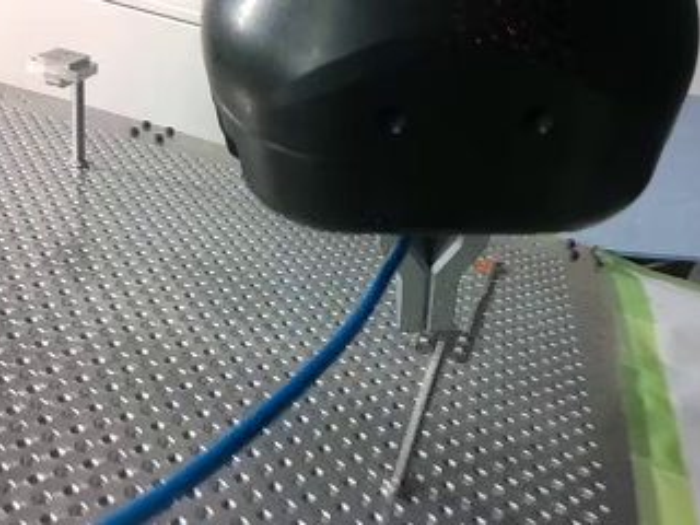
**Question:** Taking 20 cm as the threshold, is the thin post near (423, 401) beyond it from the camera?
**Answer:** yes

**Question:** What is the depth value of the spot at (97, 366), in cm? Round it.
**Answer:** Around 44 cm.

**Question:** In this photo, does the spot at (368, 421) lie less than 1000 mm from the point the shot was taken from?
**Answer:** yes

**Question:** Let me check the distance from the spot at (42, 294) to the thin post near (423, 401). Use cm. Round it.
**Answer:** Somewhere around 30 cm.

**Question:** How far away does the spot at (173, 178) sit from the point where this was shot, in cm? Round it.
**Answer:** Looks like 72 cm.

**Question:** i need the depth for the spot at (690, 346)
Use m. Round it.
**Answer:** 0.63 m, roughly.

